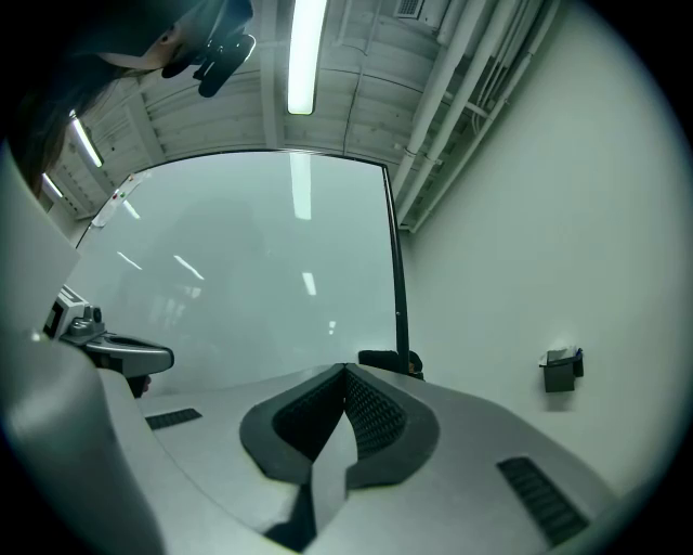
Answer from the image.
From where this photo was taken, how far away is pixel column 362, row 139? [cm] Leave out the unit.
122.2

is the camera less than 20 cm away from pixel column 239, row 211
No.

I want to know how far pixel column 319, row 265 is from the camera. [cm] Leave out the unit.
26.0

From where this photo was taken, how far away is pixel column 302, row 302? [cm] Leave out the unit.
23.0

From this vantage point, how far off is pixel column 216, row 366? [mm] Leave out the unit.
172

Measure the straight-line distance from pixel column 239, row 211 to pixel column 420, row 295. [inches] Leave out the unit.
67.5

